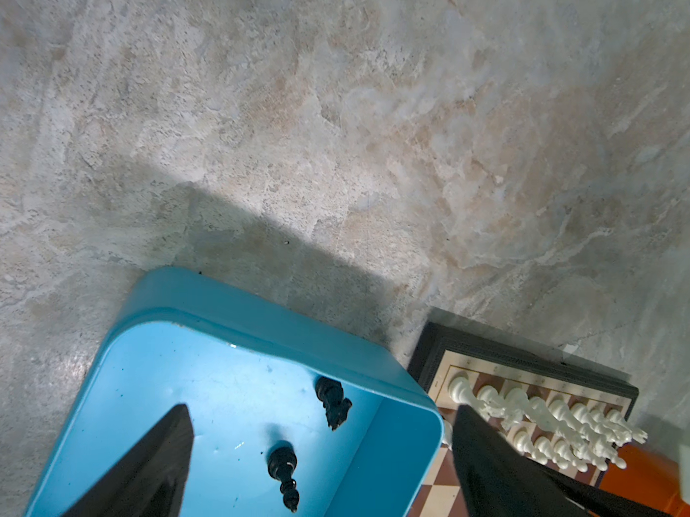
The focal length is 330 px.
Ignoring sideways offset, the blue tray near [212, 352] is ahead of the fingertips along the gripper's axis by 8.5 cm.
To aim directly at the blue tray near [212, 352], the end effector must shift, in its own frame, down.
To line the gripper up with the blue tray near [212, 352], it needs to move 6.3 cm to the left.
